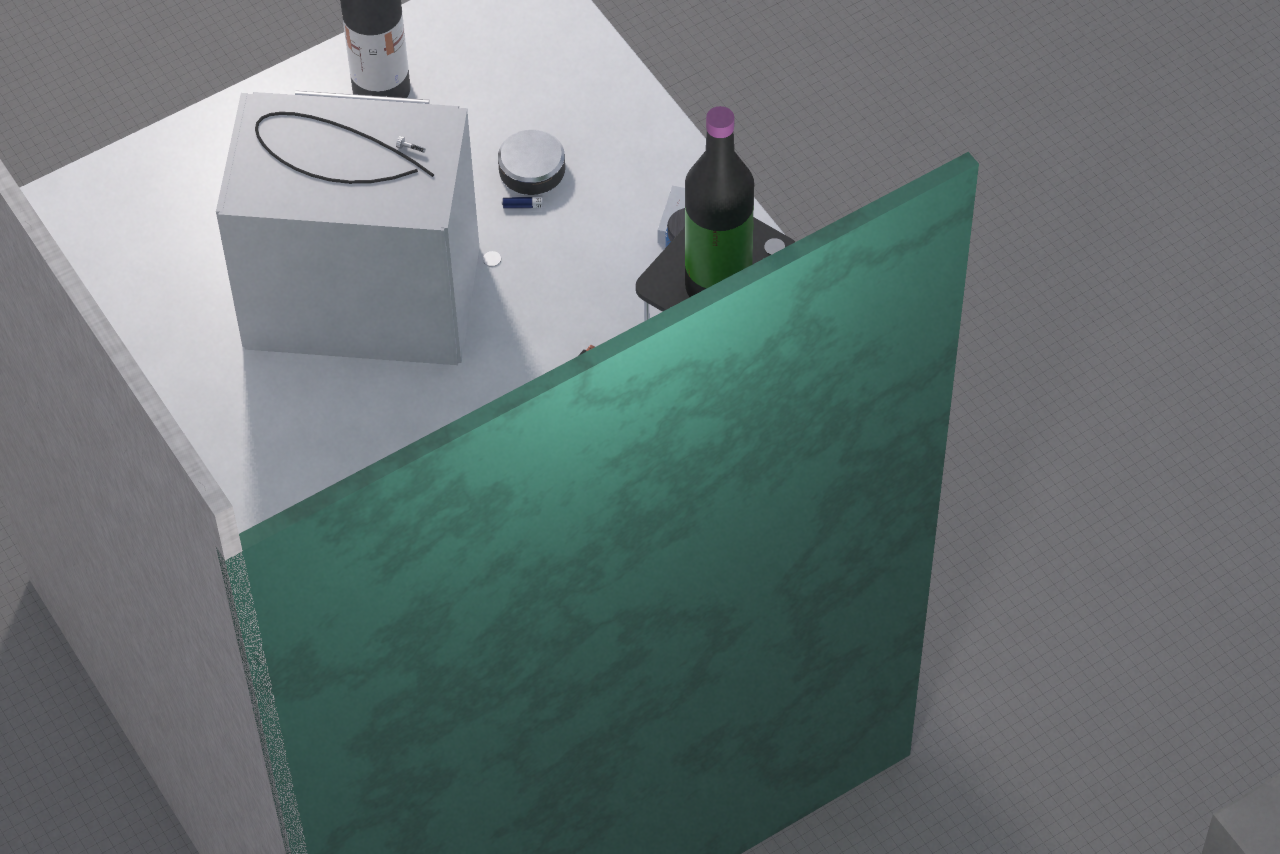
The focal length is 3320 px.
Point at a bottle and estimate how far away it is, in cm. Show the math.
Position in the image: (718, 208)
Endpoints: (685, 201), (753, 201)
Size in pixels = 753 - 685 = 68 px
Real size ≈ 7.4 cm
Distance = focal length · real size / size in pixels = 3320 · 7.4 / 68 = 361.3 cm
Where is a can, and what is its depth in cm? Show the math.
Position in the image: (531, 162)
Endpoints: (498, 162), (564, 162)
Size in pixels = 564 - 498 = 66 px
Real size ≈ 8.4 cm
Distance = focal length · real size / size in pixels = 3320 · 8.4 / 66 = 422.5 cm
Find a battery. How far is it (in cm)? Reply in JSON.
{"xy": [521, 202], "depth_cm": 419.3}
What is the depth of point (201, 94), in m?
5.424
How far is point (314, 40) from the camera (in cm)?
548.5
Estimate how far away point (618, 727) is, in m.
4.129
